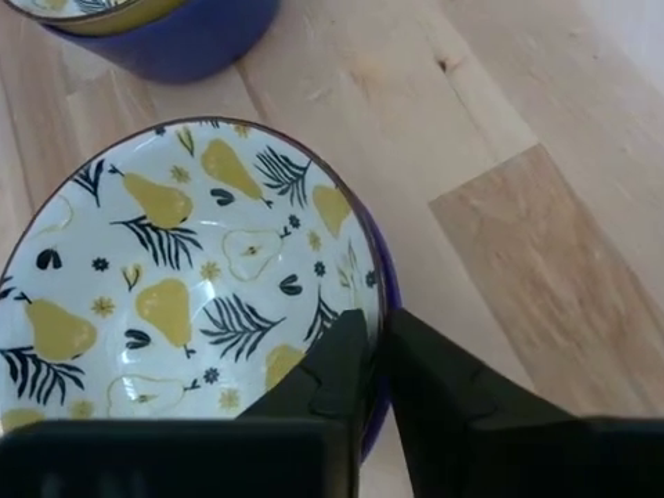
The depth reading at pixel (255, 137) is 121mm.
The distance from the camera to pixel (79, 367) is 127mm.
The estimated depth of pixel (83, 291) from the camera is 132mm.
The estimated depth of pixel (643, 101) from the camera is 153mm.
